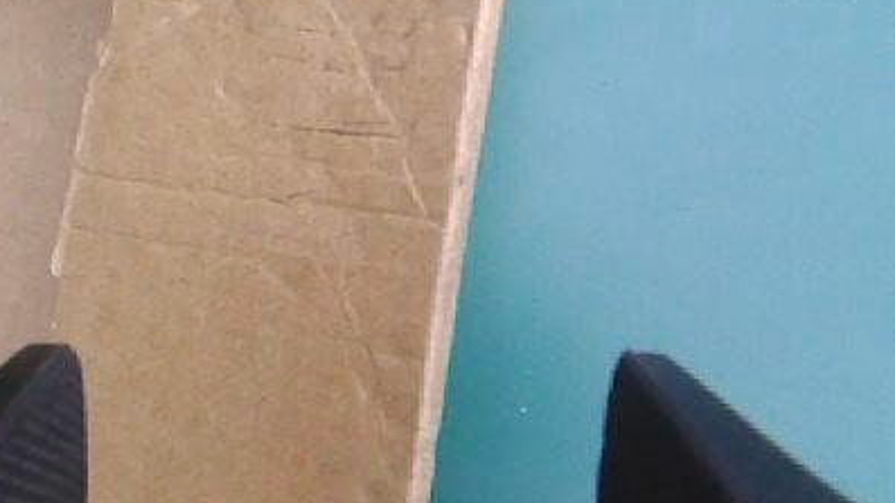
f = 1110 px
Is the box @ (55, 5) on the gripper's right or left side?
Left.
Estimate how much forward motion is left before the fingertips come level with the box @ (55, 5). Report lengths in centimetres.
20.9 cm.
